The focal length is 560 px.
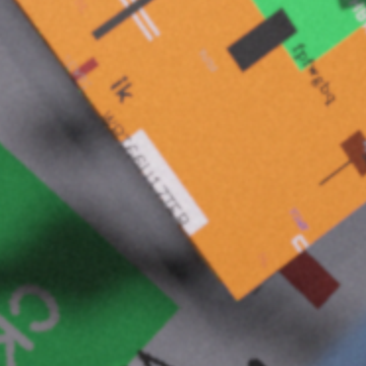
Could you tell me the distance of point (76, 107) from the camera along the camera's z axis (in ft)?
0.620

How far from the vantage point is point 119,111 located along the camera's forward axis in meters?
0.171

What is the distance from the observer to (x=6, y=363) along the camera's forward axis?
0.192 metres

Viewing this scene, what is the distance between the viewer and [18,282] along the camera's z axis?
19.0cm

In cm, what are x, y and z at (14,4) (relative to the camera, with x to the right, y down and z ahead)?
(-5.7, -6.0, 18.2)

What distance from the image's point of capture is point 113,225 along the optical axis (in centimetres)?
19.5

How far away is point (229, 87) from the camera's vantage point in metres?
0.178

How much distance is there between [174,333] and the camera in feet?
0.667

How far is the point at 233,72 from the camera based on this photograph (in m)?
0.178

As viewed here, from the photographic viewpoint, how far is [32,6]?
0.536 ft
